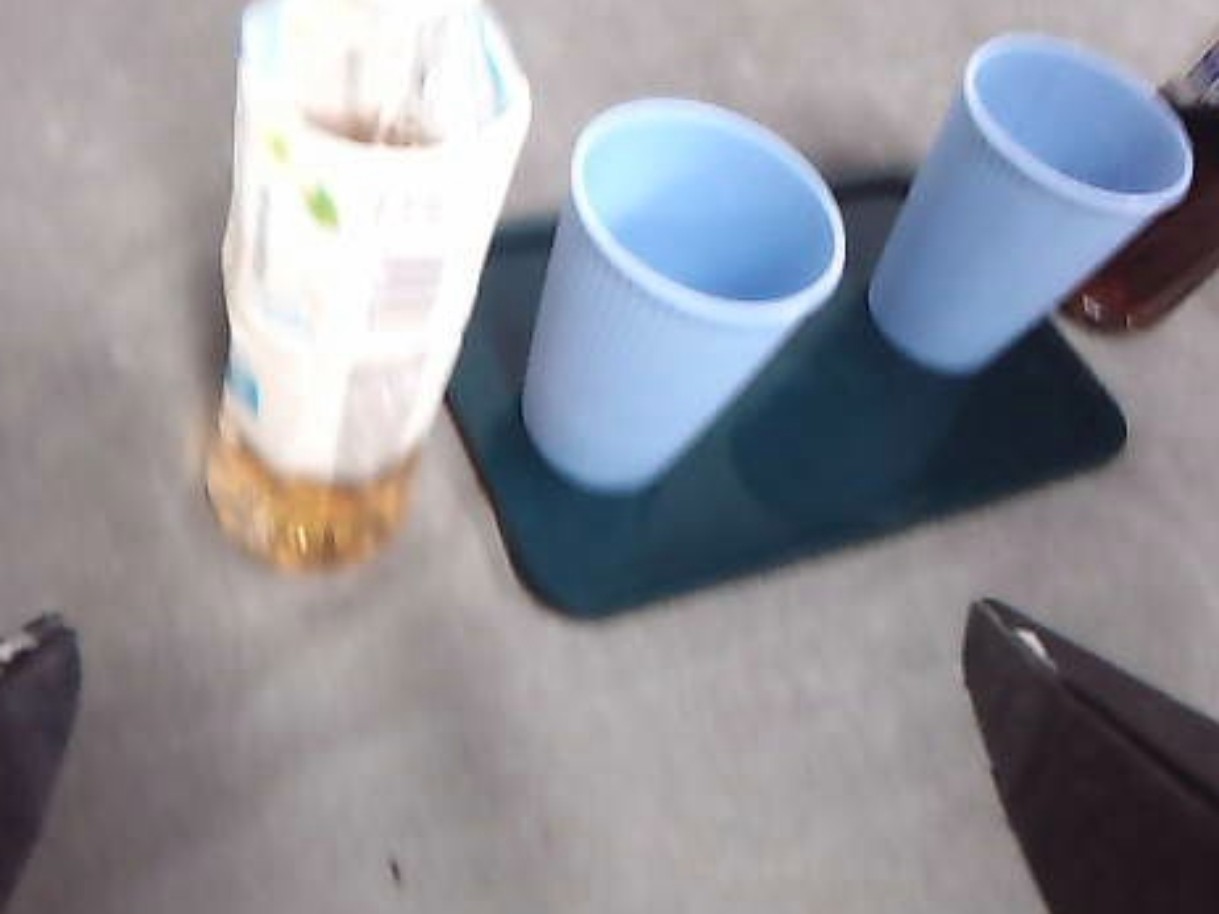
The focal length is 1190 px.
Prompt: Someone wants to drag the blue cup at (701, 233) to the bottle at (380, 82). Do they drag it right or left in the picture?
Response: Left.

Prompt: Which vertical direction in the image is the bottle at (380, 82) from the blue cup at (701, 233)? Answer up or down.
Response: Up.

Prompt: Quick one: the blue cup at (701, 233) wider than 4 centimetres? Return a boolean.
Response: True

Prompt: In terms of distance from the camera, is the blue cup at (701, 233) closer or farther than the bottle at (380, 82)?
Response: Farther.

